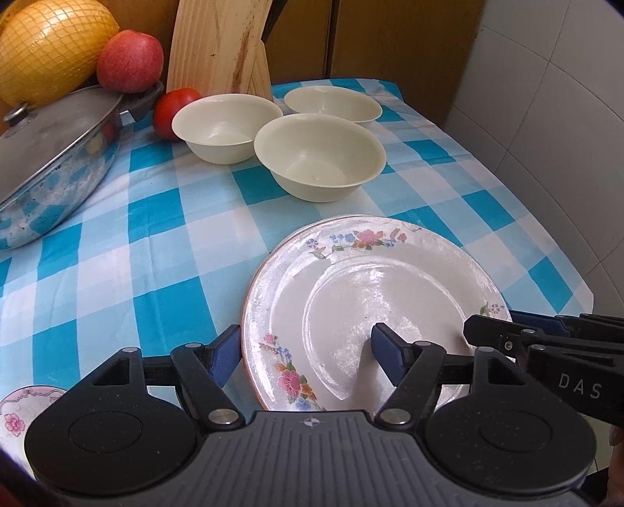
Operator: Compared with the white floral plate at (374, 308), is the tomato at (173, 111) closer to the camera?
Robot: no
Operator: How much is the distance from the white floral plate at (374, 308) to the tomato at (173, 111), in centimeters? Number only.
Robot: 29.5
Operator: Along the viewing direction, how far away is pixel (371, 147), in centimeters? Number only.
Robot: 25.8
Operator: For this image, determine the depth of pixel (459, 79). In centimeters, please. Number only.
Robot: 54.9
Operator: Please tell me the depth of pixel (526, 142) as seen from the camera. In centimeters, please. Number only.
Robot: 46.7
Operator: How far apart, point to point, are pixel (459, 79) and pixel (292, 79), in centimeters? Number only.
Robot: 43.6
